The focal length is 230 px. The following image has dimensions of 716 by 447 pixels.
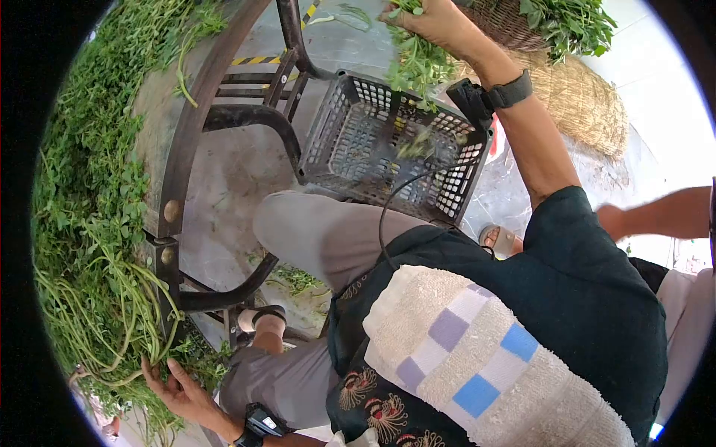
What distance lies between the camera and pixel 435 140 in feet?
2.78

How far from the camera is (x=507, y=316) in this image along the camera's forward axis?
0.12 meters

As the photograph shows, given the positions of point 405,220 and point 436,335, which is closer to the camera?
point 436,335

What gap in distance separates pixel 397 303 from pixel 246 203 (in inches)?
39.62

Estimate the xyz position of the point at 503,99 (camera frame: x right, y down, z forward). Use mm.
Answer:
(135, -139, 193)

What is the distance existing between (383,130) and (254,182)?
62.2cm

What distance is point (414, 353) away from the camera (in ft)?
0.49

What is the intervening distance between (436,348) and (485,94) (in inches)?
10.03

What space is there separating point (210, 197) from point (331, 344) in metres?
1.06

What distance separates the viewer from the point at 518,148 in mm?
230

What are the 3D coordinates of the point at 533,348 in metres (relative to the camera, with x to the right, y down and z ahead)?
(0.090, 0.070, 0.097)

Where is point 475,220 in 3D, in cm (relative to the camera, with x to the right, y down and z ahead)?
(43.0, -3.3, 96.1)

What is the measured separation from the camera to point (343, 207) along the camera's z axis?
394 mm

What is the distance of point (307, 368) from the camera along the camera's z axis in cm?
32.9

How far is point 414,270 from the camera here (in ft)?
0.64

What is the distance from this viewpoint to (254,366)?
31.1 centimetres

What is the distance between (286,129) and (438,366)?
0.68 metres

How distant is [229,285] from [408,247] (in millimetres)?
1059

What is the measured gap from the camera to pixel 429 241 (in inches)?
13.69
